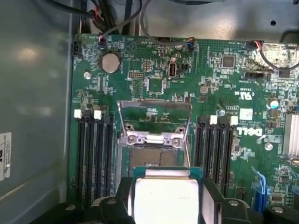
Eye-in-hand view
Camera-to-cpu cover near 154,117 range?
Maybe 248 mm.
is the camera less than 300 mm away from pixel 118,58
yes
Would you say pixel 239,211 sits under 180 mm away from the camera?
yes
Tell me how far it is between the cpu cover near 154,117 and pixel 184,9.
roughly 122 mm
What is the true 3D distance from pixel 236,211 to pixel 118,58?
188 mm
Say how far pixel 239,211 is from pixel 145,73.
I get 176 mm.
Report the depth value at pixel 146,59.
That's 246 mm.
